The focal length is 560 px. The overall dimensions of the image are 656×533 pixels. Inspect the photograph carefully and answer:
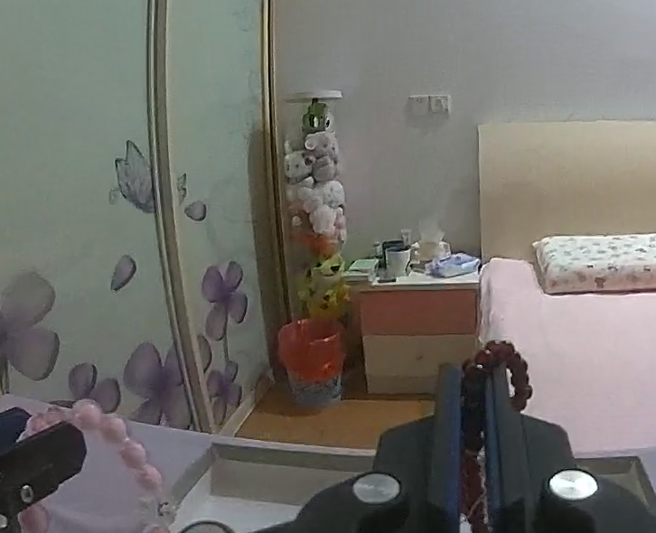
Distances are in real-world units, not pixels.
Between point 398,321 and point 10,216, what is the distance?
4.553ft

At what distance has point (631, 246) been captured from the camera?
1.746m

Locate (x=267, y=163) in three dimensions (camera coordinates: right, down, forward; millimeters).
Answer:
(-263, -422, 2288)

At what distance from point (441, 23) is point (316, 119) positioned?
2.073ft

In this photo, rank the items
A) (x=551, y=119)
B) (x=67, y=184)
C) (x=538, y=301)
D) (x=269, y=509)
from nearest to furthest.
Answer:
(x=269, y=509), (x=67, y=184), (x=538, y=301), (x=551, y=119)

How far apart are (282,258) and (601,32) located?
63.28 inches

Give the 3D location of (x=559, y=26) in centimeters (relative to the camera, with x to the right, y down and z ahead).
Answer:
(87.7, -95.9, 191.3)

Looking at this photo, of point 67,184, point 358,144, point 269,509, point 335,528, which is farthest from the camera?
point 358,144

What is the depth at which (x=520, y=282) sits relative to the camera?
182.7cm

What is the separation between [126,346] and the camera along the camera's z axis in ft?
4.635

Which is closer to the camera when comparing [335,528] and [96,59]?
[335,528]

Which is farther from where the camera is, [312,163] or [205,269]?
[312,163]

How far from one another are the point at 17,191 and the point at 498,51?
1781 millimetres

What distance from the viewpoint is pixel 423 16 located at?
2.062 m

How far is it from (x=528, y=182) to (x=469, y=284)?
1.603 feet

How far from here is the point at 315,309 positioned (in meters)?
2.204

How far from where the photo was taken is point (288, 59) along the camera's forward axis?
7.375 ft

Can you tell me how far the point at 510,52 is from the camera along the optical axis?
1.994 meters

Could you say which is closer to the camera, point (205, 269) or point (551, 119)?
point (205, 269)

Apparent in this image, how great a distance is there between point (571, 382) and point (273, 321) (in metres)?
1.438

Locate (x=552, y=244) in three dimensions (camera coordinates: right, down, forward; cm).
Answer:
(80.2, -7.8, 188.2)

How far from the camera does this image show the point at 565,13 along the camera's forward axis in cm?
189.4

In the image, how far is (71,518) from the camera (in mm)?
369
